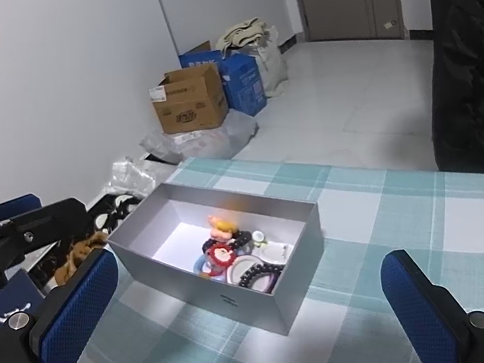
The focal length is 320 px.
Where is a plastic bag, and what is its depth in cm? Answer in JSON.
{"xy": [226, 140], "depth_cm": 124.4}
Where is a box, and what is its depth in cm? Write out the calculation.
Pixel: (189, 101)
Edge pixels: (155, 108), (223, 92)
Apparent span = √((223 - 155)² + (108 - 92)²) = 70 px
Actual span ≈ 28.9 cm
Depth = focal length · actual span / apparent span = 320 · 28.9 / 70 = 132.1 cm
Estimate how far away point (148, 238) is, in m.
0.329
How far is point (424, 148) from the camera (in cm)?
103.1
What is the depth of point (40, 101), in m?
0.901
